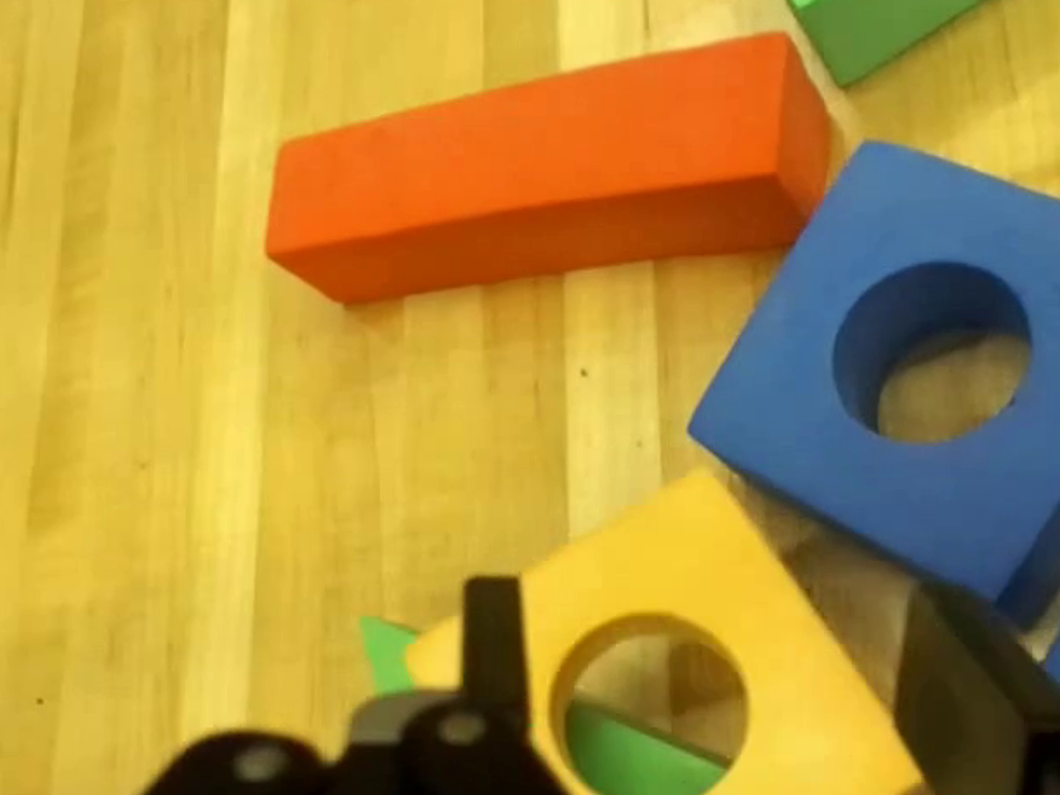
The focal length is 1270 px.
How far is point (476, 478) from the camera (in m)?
0.35
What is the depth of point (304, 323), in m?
0.40
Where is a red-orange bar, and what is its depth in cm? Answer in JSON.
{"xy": [526, 174], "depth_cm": 31.9}
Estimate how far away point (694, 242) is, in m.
0.32
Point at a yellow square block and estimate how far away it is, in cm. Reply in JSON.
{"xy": [791, 683], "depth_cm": 23.5}
